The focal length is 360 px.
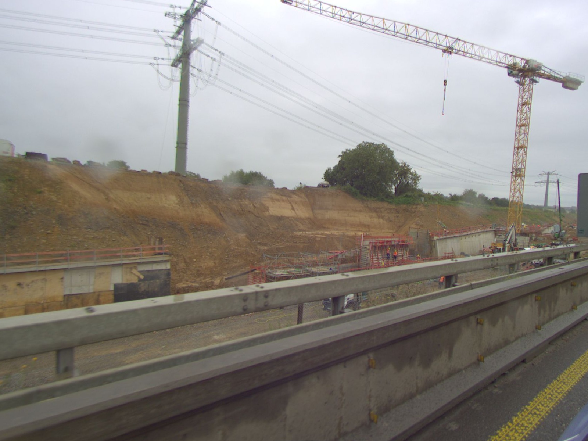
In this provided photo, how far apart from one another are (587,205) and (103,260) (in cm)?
3408

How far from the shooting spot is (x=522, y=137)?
64747 mm

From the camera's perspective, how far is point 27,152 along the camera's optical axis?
153 feet

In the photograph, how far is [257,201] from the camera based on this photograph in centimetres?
7284

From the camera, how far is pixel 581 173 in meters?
11.3

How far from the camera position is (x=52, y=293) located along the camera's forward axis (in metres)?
30.9

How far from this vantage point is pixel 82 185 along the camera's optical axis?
43.9 meters

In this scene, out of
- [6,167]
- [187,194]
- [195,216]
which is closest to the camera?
[6,167]

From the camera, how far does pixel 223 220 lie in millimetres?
62267

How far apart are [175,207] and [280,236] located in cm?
1959

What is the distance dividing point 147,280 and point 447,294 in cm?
3174

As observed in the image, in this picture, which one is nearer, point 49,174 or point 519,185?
point 49,174

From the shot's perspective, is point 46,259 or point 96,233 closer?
point 46,259

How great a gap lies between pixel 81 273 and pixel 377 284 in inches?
1033

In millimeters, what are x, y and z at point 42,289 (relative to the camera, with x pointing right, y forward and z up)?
(-20300, 30575, -5388)

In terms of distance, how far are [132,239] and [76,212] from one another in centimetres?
590

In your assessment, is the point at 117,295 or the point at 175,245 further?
the point at 175,245

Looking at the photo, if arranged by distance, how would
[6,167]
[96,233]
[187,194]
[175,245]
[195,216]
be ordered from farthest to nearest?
[187,194]
[195,216]
[175,245]
[6,167]
[96,233]

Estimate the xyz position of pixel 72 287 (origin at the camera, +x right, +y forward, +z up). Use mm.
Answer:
(-18674, 31787, -5412)

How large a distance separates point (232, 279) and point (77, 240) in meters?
17.5

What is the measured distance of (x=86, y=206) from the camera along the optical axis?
39997 millimetres

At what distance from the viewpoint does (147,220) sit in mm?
52493

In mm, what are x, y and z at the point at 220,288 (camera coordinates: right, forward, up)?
(-8857, 44848, -7914)
